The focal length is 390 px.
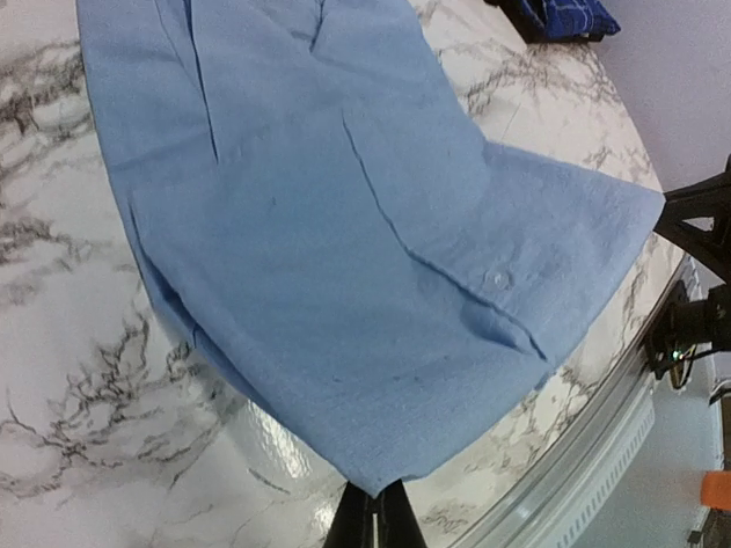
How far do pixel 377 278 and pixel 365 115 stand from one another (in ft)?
0.377

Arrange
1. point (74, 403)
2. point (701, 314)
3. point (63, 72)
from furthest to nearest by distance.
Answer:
point (701, 314)
point (63, 72)
point (74, 403)

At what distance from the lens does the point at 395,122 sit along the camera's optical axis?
0.259 meters

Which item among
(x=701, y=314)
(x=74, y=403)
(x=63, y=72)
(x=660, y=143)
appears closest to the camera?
(x=74, y=403)

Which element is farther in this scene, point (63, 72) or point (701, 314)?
point (701, 314)

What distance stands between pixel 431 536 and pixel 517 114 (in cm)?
38.0

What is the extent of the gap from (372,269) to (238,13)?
203 millimetres

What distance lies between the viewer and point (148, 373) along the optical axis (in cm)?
17.7

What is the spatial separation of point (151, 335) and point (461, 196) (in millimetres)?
209

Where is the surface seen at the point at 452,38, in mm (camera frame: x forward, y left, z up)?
(334, -85, 234)

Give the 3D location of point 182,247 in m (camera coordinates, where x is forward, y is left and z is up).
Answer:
(0.191, 0.097, 0.014)

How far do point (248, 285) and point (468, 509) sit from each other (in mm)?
218

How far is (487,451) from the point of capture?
25.8cm

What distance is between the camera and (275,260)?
8.20 inches

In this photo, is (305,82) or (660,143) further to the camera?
(660,143)

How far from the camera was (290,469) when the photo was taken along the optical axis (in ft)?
0.652

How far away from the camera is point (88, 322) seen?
16.7 centimetres

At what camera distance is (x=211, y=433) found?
185mm

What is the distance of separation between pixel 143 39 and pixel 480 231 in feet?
0.833

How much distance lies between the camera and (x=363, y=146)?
245 millimetres

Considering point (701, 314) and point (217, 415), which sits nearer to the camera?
point (217, 415)

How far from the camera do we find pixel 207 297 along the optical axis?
0.611 feet

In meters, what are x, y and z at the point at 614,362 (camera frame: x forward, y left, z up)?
(0.354, -0.267, -0.093)
